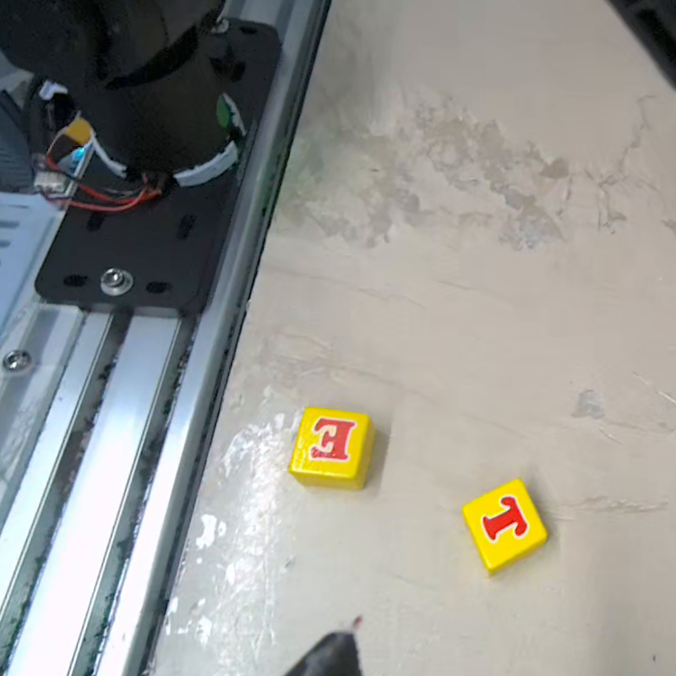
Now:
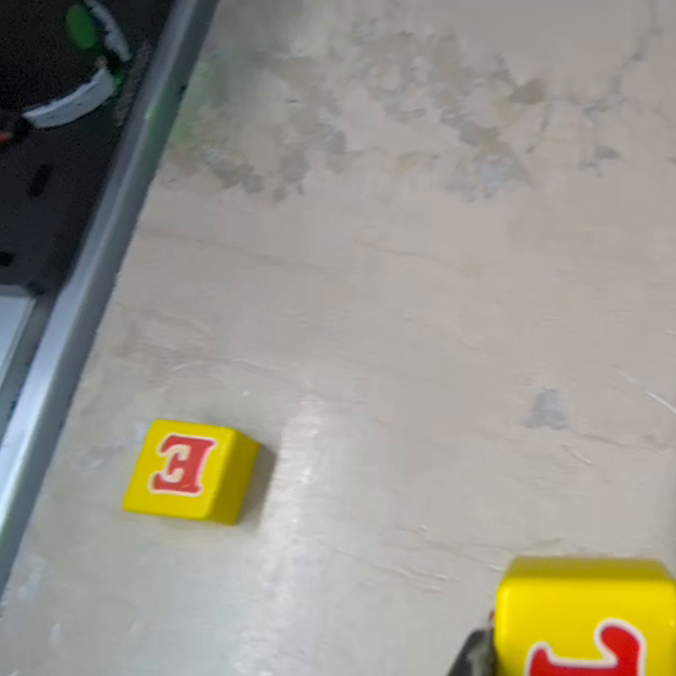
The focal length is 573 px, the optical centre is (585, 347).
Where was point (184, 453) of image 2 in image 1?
[332, 431]
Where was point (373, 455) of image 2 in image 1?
[462, 437]
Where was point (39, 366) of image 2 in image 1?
[191, 371]
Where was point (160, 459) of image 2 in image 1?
[315, 435]
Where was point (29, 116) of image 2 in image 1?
[178, 177]
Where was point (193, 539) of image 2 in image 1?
[330, 501]
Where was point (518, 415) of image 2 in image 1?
[566, 408]
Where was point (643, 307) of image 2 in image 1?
[651, 330]
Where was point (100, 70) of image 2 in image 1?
[230, 143]
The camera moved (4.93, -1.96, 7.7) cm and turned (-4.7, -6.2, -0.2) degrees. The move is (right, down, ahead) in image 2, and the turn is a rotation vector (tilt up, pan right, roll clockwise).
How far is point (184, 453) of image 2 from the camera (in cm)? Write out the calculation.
Same point in image 1: (332, 431)
Lens distortion: small, but non-square pixels can throw off triangulation
Depth: about 19.0 cm
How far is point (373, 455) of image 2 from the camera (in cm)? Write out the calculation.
Same point in image 1: (462, 437)
Lens distortion: small, but non-square pixels can throw off triangulation
Depth: about 21.4 cm
